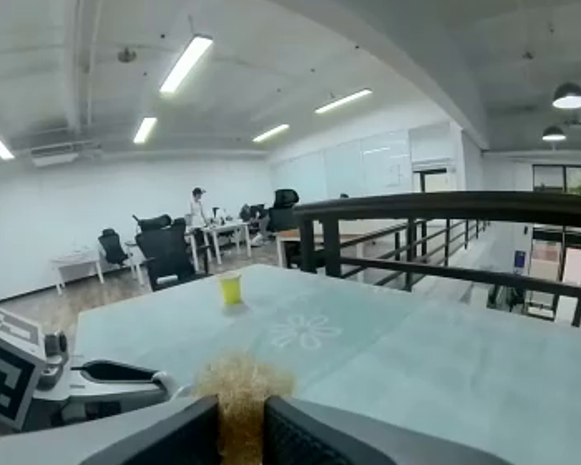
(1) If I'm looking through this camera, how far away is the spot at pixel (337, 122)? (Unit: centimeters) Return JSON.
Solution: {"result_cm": 603.9}
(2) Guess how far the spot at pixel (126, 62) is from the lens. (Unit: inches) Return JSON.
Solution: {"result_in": 92.1}
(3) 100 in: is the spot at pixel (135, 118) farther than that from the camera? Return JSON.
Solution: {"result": true}
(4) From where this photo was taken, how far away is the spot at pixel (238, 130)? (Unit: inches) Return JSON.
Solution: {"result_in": 265.2}
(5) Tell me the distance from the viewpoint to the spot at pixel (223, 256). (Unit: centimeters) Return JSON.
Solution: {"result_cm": 564.4}
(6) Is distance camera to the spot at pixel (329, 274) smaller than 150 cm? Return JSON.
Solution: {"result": true}
